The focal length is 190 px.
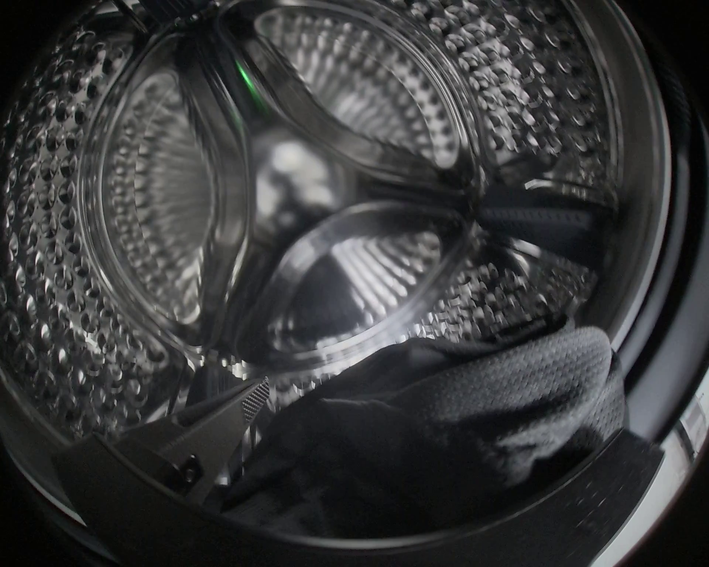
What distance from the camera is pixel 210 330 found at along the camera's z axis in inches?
7.90

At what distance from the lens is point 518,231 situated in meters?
0.169

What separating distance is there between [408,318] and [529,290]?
6.89 inches

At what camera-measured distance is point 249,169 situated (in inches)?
5.57

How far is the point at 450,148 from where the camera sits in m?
0.202

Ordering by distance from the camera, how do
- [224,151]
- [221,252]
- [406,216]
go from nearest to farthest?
[224,151]
[221,252]
[406,216]

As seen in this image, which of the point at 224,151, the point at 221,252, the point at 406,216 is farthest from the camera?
the point at 406,216

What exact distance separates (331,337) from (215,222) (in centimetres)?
20.1

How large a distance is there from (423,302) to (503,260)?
0.132 metres

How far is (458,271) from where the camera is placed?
0.267 metres

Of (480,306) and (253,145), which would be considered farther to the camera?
(480,306)

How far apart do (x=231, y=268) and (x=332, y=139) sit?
0.520 ft

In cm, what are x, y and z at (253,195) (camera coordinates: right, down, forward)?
(-9.0, -7.8, 15.3)

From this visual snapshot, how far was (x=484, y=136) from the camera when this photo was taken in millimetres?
183

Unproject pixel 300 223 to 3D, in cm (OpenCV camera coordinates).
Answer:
(-5.1, -5.7, 17.7)

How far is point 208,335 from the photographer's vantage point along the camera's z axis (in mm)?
201

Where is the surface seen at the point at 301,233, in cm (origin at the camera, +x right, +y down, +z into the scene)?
(-5.1, -4.8, 18.1)

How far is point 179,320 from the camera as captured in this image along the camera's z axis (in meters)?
0.175

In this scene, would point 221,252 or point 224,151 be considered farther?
point 221,252

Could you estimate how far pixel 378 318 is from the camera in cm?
29.4

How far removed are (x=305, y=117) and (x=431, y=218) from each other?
0.593 feet

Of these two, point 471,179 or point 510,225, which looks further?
point 471,179

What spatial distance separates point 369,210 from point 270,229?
0.101 meters
